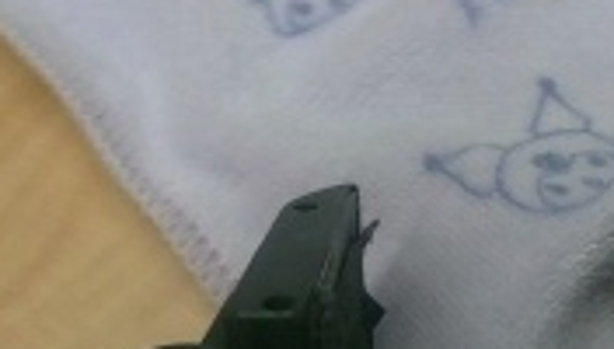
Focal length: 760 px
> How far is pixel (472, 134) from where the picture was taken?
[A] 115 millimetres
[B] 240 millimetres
A
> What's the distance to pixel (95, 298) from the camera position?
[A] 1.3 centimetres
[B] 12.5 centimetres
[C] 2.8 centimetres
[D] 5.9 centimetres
B
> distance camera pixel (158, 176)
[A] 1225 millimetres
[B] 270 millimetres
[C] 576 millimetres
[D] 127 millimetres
D
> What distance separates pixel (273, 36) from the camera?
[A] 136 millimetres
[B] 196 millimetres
A
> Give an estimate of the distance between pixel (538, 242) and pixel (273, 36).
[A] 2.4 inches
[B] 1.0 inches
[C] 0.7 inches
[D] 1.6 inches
A
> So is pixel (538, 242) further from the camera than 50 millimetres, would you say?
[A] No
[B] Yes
B
